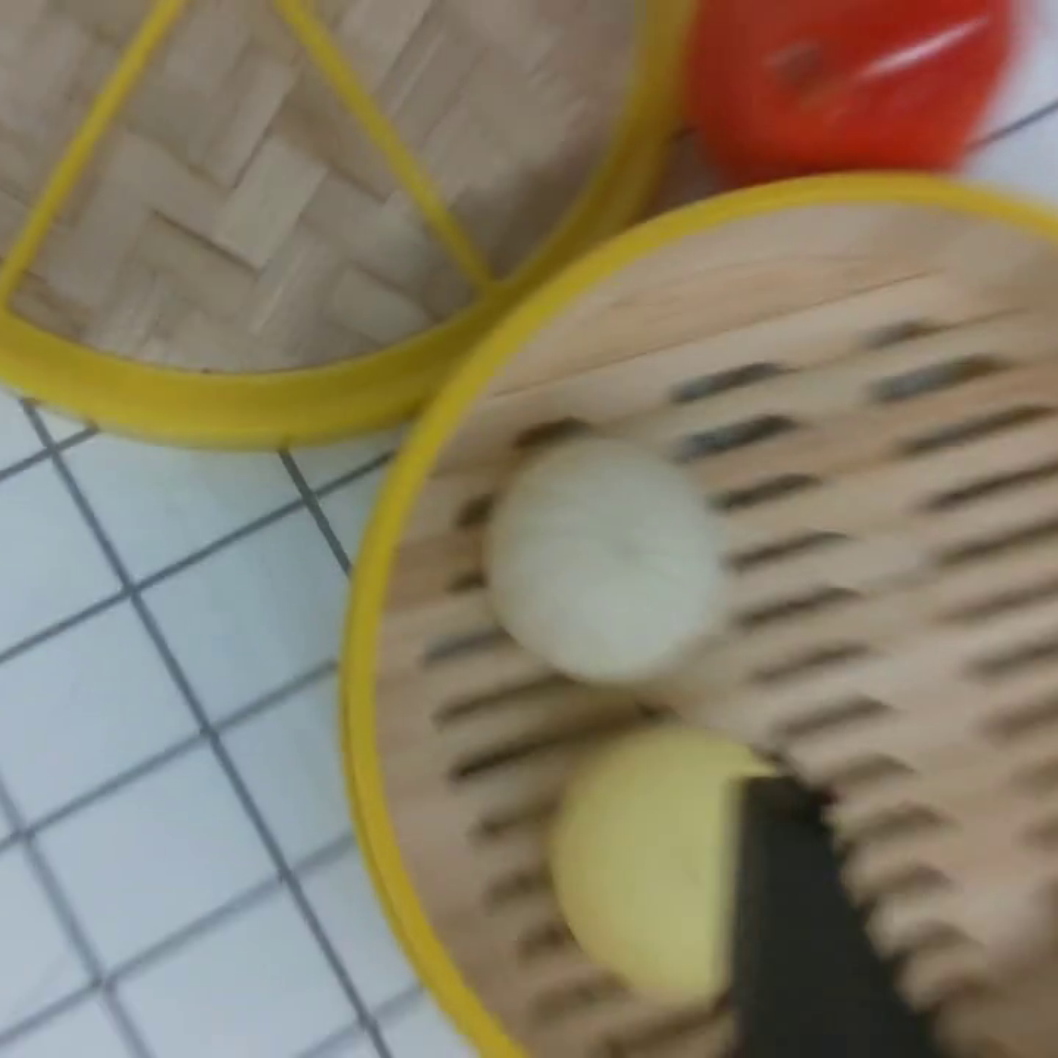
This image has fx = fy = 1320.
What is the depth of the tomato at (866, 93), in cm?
27.5
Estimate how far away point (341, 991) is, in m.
0.308
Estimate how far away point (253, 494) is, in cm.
31.7
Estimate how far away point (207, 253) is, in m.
0.296
